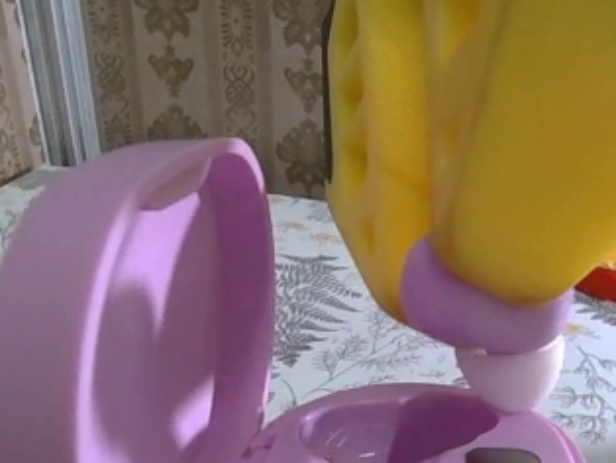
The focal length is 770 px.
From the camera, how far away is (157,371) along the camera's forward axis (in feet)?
0.285

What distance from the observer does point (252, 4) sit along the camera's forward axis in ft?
2.424

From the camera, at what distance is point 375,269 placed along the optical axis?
102 mm

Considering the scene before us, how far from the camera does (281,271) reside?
0.594 metres

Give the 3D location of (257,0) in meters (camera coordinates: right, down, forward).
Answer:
(-0.043, -0.209, 0.735)

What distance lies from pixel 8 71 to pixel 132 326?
0.761 metres

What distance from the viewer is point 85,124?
2.743 ft

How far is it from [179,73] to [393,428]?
730 millimetres

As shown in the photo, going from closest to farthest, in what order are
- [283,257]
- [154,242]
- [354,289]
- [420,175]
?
[154,242] < [420,175] < [354,289] < [283,257]

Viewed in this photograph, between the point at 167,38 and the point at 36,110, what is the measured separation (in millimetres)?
156

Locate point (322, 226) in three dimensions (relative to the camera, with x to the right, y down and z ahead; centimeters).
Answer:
(1.4, -0.3, 66.9)

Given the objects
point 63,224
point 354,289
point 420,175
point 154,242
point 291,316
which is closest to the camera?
point 63,224

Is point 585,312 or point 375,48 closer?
point 375,48

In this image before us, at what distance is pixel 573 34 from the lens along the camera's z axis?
0.232ft

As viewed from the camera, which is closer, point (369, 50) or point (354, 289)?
point (369, 50)

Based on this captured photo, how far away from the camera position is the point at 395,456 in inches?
3.75

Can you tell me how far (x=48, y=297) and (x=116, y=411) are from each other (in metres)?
0.027

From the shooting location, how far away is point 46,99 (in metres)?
0.816

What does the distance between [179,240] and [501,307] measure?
37 millimetres

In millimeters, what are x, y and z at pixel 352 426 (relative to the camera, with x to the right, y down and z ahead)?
(6, 25, 94)

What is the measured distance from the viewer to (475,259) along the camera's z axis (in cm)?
8.0

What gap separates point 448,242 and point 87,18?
785mm
